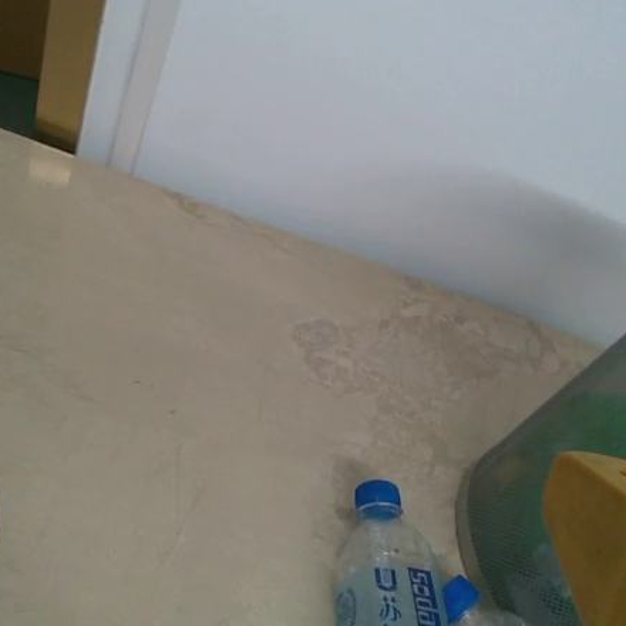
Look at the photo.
**To close up the space between the gripper and the bin seen at [606, 443], which way should the gripper move sideways?**
right

**which way does the blue-capped bottle seen at [386, 576] need to move to get to the bin seen at [606, 443]? left or right?**
right

**Up or down: which image direction moves the gripper away from the blue-capped bottle seen at [386, 576]?**
up

**Tell me whether the bin seen at [606, 443] needs to go down or up in the image to reach the blue-capped bottle seen at [386, 576].**
down

